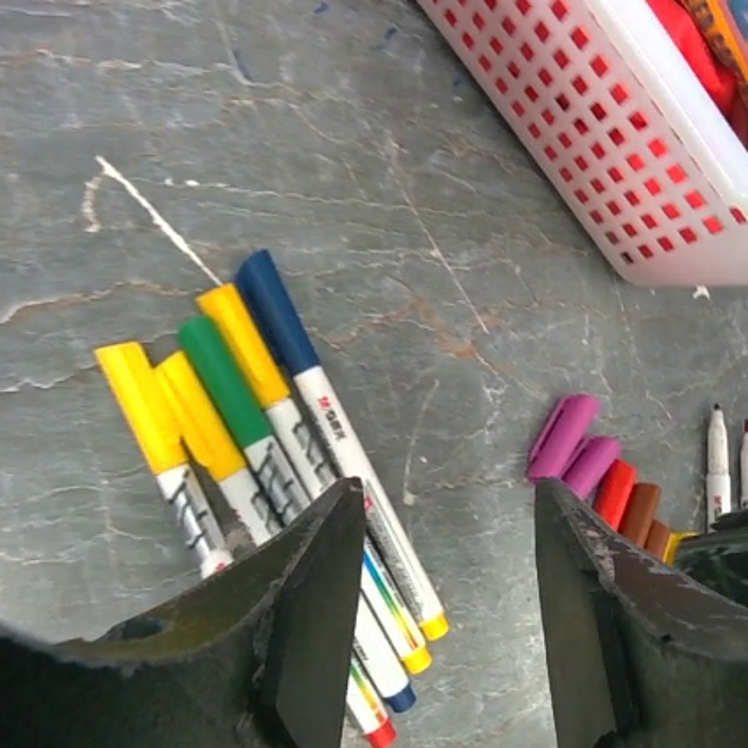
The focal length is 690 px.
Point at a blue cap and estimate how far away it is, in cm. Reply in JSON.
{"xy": [266, 297], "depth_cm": 22.0}
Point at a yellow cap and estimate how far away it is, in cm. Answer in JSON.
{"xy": [220, 302], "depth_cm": 21.3}
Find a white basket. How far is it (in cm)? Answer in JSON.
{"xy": [578, 64], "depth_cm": 21.8}
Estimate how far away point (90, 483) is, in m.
0.198
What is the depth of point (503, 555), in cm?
25.5
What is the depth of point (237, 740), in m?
0.062
